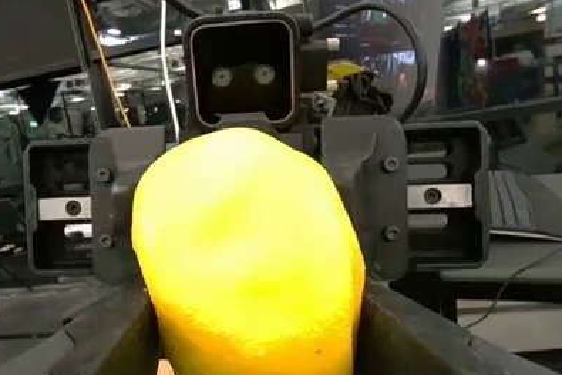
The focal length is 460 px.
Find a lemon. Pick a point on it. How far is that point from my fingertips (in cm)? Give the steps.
Where the fingertips would meet: pixel (258, 291), depth: about 11.0 cm
Lemon: pixel (246, 278), depth: about 7.8 cm
Ahead = object depth - fingertip depth = 7.8 - 11.0 = -3.2 cm
Right of the fingertips: about -0.5 cm
Down from the fingertips: about -0.8 cm
Total distance = sqrt(ahead^2 + right^2 + down^2) = sqrt((-3.2)^2 + (-0.5)^2 + (-0.8)^2) = 3.3 cm
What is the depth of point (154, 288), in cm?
8.8
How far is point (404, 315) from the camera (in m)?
0.081
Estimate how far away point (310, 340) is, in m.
0.078
